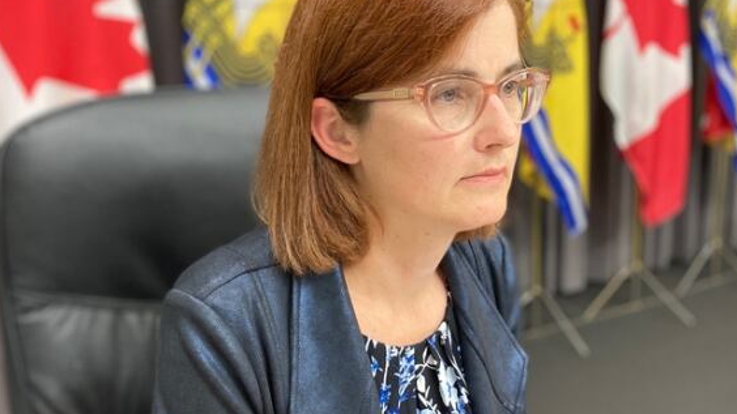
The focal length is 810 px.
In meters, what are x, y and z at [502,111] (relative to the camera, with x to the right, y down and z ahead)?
(0.14, -0.10, 0.86)

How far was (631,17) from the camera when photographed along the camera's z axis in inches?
120

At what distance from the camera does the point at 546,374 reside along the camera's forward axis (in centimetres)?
299

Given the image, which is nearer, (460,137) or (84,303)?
(460,137)

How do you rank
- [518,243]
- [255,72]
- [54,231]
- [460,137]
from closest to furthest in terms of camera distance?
[460,137]
[54,231]
[255,72]
[518,243]

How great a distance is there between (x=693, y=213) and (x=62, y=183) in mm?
3677

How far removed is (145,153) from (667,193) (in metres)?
2.69

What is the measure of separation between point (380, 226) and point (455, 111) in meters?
0.19

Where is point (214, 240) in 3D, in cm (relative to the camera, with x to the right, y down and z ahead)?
(-22, 5, 114)

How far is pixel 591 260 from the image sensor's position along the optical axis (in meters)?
3.80

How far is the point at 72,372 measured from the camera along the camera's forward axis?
108 cm

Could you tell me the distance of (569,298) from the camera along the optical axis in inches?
145

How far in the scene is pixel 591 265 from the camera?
3812 millimetres

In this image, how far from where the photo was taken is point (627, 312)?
3.53 meters

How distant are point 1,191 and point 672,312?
310cm

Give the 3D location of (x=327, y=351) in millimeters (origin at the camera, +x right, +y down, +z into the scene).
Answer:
(-47, 167, 930)

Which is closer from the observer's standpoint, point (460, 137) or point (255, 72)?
point (460, 137)

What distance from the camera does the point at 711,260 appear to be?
4104 mm

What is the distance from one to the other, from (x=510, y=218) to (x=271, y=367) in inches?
102

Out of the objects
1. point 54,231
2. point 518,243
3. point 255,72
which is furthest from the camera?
point 518,243

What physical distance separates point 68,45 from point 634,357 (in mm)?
2285

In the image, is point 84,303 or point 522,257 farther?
point 522,257

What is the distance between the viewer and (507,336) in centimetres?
114
